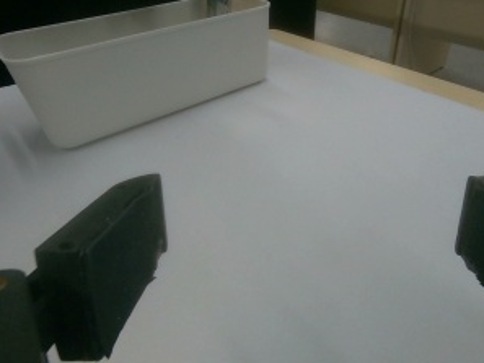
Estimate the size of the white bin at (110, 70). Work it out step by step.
Actual size: about 25.5 cm
Edge pixels: (23, 93), (266, 47)
Size in the image = sqrt((266 - 23)^2 + (93 - 47)^2) = 247 px
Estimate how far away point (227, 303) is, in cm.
21.4
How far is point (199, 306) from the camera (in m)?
0.213
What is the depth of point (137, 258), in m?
0.077
